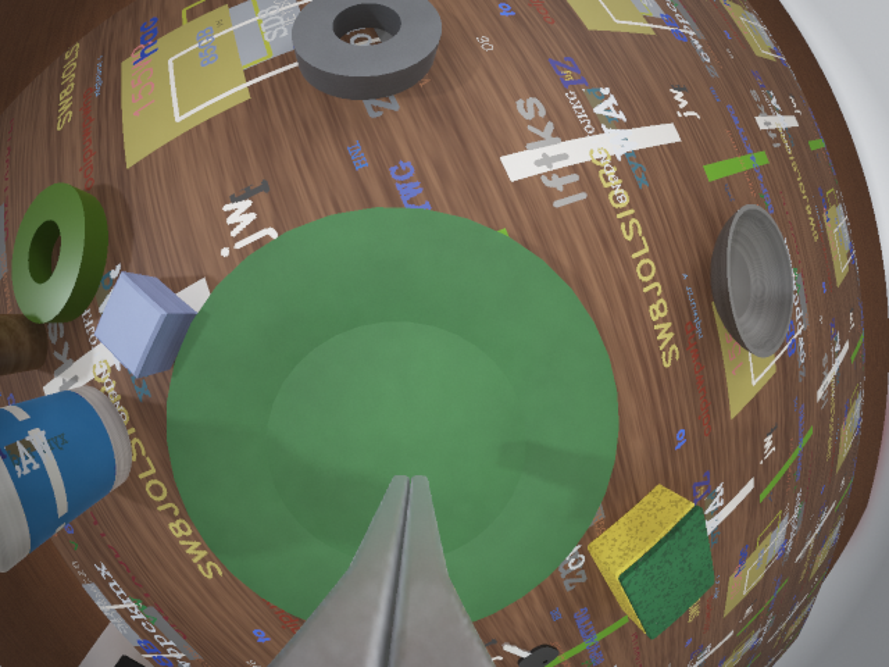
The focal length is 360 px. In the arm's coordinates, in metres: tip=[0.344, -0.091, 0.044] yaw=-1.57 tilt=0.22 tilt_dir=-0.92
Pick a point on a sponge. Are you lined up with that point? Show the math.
Sponge: at (656, 559)
Going straight down, the gripper lands at: (402, 448)
Offset right in the image ≈ 0.122 m
Offset up in the image ≈ -0.066 m
Image right, in the arm's axes = (cos(yaw), sin(yaw)) = (cos(-1.57), sin(-1.57)) = (0.001, -1.000)
Image up, in the arm's axes = (-sin(yaw), cos(yaw)) = (1.000, 0.001)
Move = offset right * image right + offset up * image up = 0.122 * (0.001, -1.000) + (-0.066) * (1.000, 0.001) = (-0.066, -0.122) m
Goal = tip + move = (0.344, -0.091) + (-0.066, -0.122) = (0.278, -0.213) m
Distance to move = sqrt((-0.066)^2 + (-0.122)^2) = 0.139 m
Lined up (within 0.02 m)? 0.139 >= 0.02, so no
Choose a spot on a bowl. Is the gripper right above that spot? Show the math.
Bowl: at (753, 281)
Going straight down, the gripper lands at: (402, 448)
Offset right in the image ≈ 0.239 m
Offset up in the image ≈ 0.084 m
Image right, in the arm's axes = (cos(yaw), sin(yaw)) = (cos(-1.57), sin(-1.57)) = (0.001, -1.000)
Image up, in the arm's axes = (-sin(yaw), cos(yaw)) = (1.000, 0.001)
Move = offset right * image right + offset up * image up = 0.239 * (0.001, -1.000) + 0.084 * (1.000, 0.001) = (0.084, -0.239) m
Goal = tip + move = (0.344, -0.091) + (0.084, -0.239) = (0.428, -0.330) m
Distance to move = sqrt(0.084^2 + (-0.239)^2) = 0.253 m
Lined up (within 0.02 m)? 0.253 >= 0.02, so no
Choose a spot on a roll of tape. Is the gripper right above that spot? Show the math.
Roll of tape: at (366, 64)
Going straight down, the gripper lands at: (402, 448)
Offset right in the image ≈ -0.018 m
Offset up in the image ≈ 0.165 m
Image right, in the arm's axes = (cos(yaw), sin(yaw)) = (cos(-1.57), sin(-1.57)) = (0.001, -1.000)
Image up, in the arm's axes = (-sin(yaw), cos(yaw)) = (1.000, 0.001)
Move = offset right * image right + offset up * image up = -0.018 * (0.001, -1.000) + 0.165 * (1.000, 0.001) = (0.165, 0.018) m
Goal = tip + move = (0.344, -0.091) + (0.165, 0.018) = (0.509, -0.073) m
Distance to move = sqrt(0.165^2 + 0.018^2) = 0.166 m
Lined up (within 0.02 m)? 0.166 >= 0.02, so no
